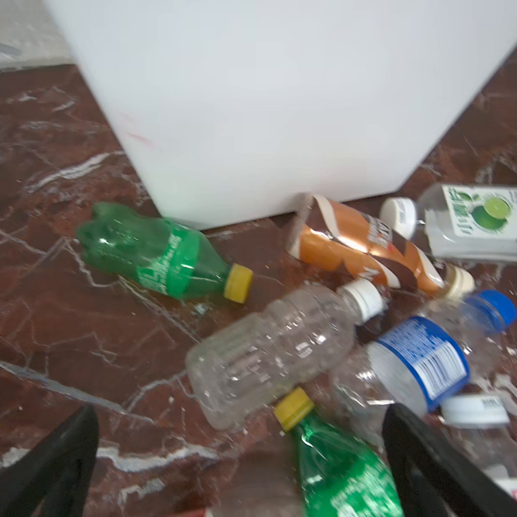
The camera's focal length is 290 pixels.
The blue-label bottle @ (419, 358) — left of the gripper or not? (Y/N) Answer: N
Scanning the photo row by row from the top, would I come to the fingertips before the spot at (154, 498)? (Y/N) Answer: Y
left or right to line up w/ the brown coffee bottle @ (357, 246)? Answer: Right
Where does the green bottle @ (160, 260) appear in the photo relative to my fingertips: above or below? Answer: Above
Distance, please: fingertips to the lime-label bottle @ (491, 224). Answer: 30 centimetres
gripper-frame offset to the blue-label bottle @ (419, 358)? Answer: Right 13 centimetres; down 7 centimetres; forward 9 centimetres
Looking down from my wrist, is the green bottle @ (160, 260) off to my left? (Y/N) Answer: Y
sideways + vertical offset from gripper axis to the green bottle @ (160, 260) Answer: Left 6 centimetres; down 2 centimetres
